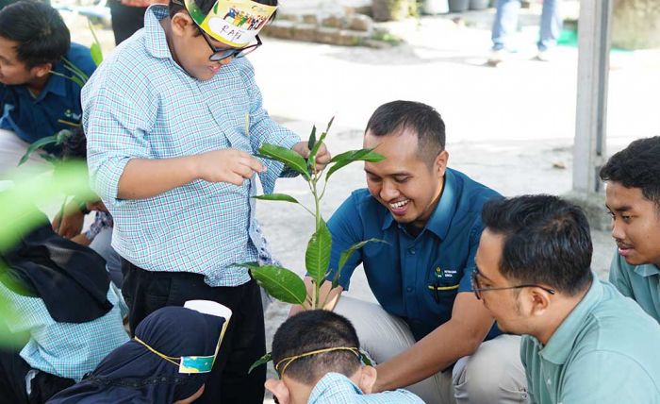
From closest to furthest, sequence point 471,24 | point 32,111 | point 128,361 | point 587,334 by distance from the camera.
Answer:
point 587,334 → point 128,361 → point 32,111 → point 471,24

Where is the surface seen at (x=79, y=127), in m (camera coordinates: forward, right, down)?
(3.76, -1.08, -0.32)

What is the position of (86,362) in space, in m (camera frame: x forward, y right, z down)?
(2.98, -0.84, 0.55)

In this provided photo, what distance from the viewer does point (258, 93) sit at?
303 centimetres

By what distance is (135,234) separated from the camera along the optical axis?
2.71m

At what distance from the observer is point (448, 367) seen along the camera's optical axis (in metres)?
2.95

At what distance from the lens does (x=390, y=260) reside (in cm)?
300

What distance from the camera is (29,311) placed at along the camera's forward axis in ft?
9.68

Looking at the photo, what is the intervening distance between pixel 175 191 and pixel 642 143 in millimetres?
1453

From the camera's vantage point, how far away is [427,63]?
8773 mm

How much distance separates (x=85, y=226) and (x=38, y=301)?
237 centimetres

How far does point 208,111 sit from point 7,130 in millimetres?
1691

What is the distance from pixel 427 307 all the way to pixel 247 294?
619mm

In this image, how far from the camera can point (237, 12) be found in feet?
8.24

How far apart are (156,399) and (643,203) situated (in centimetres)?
156

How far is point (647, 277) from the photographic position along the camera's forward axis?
2.73m

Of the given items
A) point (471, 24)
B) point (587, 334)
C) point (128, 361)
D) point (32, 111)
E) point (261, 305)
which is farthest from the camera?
point (471, 24)

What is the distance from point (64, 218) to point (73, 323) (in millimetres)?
1113

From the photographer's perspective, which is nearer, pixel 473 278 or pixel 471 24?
pixel 473 278

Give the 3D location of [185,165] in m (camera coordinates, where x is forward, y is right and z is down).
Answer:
(2.42, -0.40, -0.10)

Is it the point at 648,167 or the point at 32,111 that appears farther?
the point at 32,111

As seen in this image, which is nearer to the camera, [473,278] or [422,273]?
[473,278]

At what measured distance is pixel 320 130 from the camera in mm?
6895
